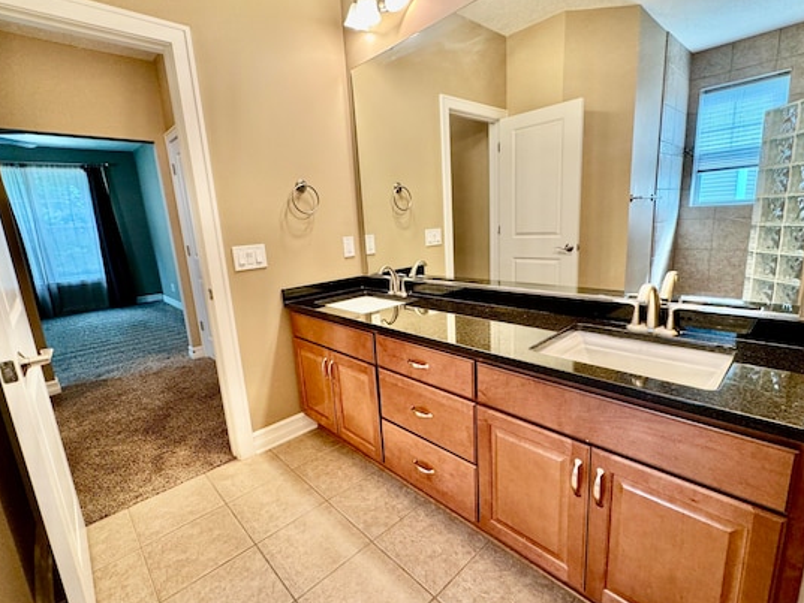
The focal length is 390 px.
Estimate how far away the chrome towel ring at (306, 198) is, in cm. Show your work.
Opposite edges: (304, 179), (304, 218)
Actual size: about 21.8 cm
Apparent size = 218 - 179 = 39 px
Depth = focal length * actual size / apparent size = 390 * 21.8 / 39 = 218.0 cm
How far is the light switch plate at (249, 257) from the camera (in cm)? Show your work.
Opposite edges: (232, 259), (266, 255)
Actual size: about 18.2 cm
Apparent size = sqrt((266 - 232)^2 + (259 - 255)^2) = 34 px
Depth = focal length * actual size / apparent size = 390 * 18.2 / 34 = 208.8 cm
